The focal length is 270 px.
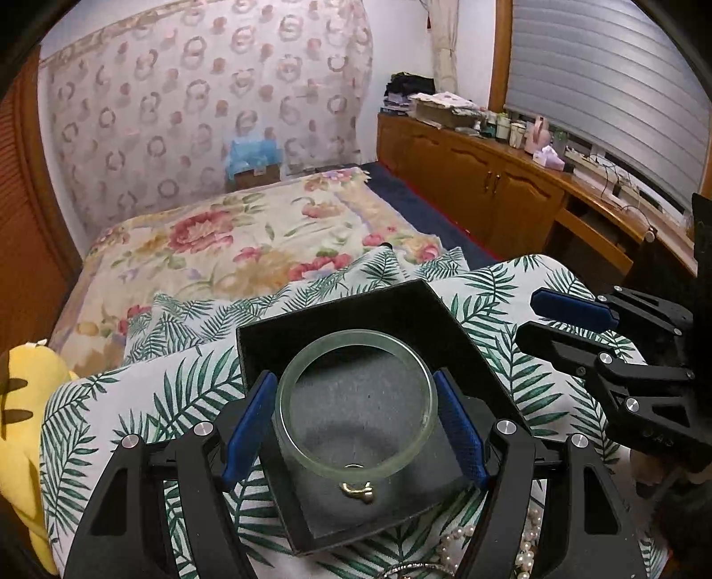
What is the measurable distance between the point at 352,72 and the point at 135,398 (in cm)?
212.7

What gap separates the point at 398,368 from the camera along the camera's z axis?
0.631ft

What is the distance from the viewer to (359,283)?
574mm

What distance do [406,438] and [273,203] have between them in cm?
104.8

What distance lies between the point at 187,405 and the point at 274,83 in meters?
1.949

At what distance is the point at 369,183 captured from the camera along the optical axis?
116.2cm

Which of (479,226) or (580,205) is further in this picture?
(479,226)

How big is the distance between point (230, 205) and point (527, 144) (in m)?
1.535

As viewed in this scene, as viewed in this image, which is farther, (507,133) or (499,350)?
(507,133)

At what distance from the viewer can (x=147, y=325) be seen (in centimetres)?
52.1

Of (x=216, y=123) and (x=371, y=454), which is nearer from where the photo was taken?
(x=371, y=454)

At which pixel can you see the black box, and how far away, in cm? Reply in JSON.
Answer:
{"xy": [413, 307], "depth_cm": 19.0}

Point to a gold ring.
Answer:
(360, 494)

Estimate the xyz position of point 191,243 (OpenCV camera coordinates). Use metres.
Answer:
(-0.573, -0.207, 0.818)

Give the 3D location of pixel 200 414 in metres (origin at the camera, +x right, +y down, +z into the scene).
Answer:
(-0.113, 0.081, 0.165)

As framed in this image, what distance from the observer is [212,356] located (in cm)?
19.6

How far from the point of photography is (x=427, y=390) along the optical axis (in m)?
0.112

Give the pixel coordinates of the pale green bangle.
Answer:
(356, 403)

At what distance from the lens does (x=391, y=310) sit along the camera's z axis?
18.7cm

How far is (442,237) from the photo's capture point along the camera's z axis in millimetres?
859
